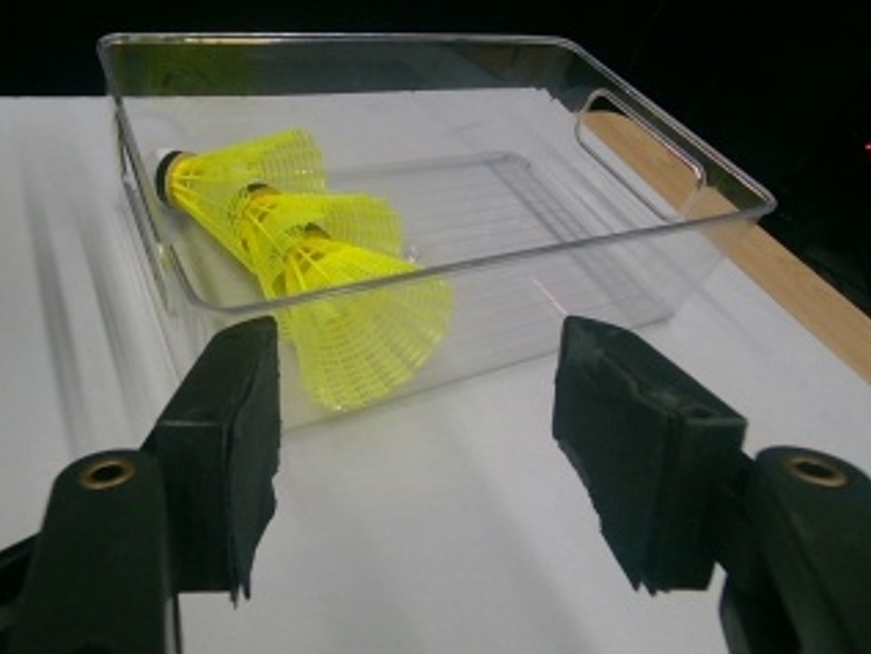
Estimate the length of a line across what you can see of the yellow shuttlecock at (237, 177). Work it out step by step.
Physical size ≈ 5.7 cm
Opposite edges: (193, 214), (294, 130)
Apparent size = sqrt((294 - 193)^2 + (214 - 130)^2) = 131 px
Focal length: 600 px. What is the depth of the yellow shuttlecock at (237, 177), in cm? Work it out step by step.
Depth = focal length * physical size / apparent size = 600 * 5.7 / 131 = 26.1 cm
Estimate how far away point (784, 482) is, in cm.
6.1
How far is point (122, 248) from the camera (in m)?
0.267
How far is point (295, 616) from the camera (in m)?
0.181
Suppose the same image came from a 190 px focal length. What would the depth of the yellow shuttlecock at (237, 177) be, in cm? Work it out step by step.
Depth = focal length * physical size / apparent size = 190 * 5.7 / 131 = 8.3 cm
